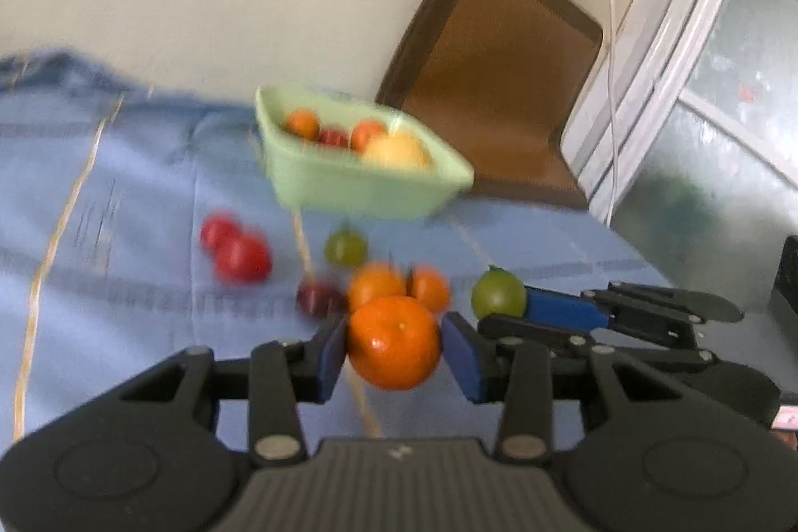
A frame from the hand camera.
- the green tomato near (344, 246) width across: 2.6 cm.
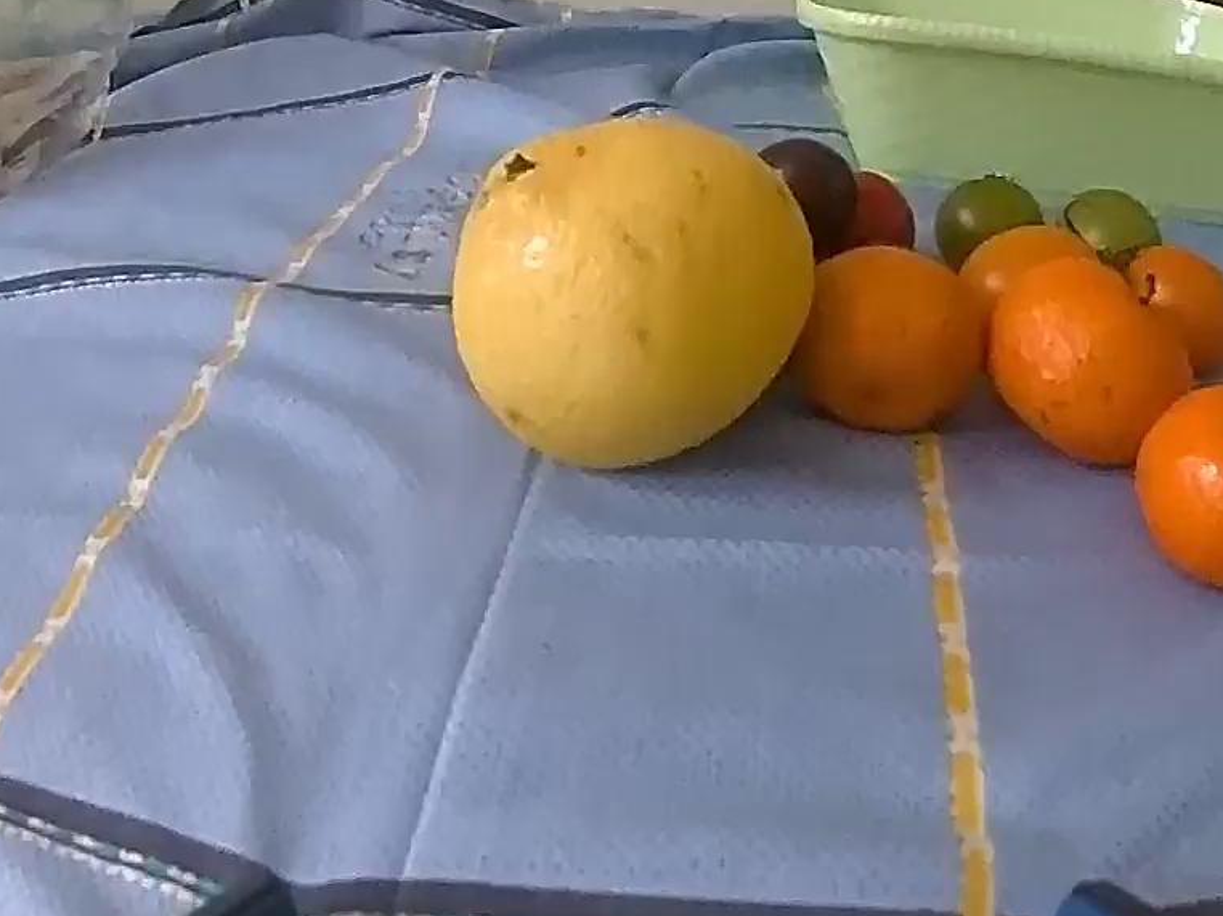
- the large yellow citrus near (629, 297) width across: 6.2 cm.
